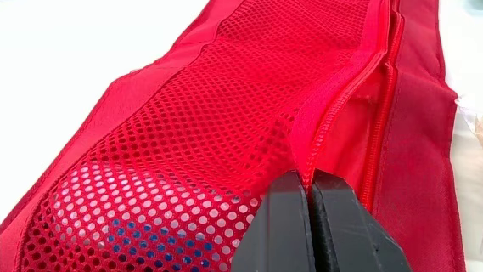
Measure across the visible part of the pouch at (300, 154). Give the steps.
True size ≈ 18.4 cm
Endpoints: (58, 154), (449, 154)
Size in the image = 449 - 58 = 391 px
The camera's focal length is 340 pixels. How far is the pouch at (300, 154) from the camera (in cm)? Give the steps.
Distance = focal length * true size / size in the image = 340 * 18.4 / 391 = 16.0 cm
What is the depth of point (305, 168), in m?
0.093
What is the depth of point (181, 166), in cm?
12.6
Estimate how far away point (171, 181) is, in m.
0.115
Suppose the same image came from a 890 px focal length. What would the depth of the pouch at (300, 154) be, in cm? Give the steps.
Distance = focal length * true size / size in the image = 890 * 18.4 / 391 = 41.9 cm
